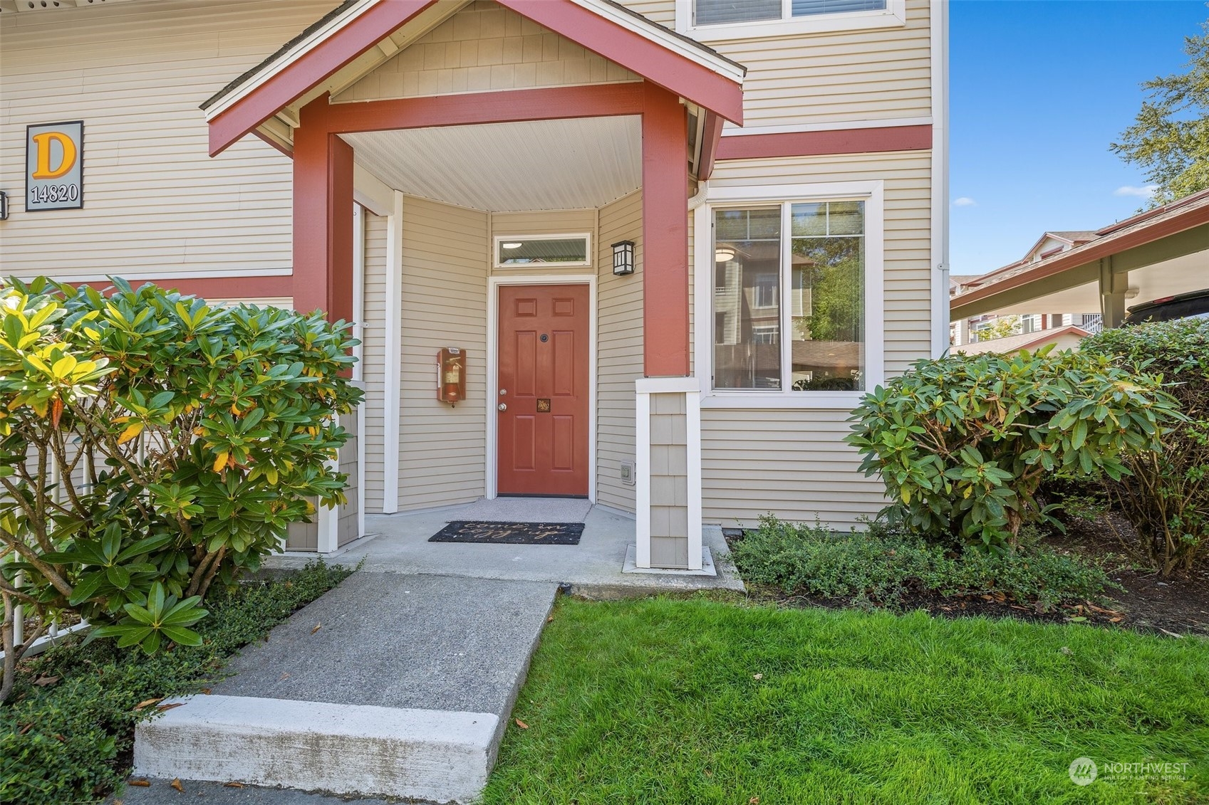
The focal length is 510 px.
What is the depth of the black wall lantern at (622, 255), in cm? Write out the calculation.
Endpoints: (623, 240), (622, 275)
Physical size ≈ 30.9 cm
Apparent size = √((623 − 622)² + (275 − 240)²) = 35 px
Depth = focal length × physical size / apparent size = 510 × 30.9 / 35 = 450.3 cm
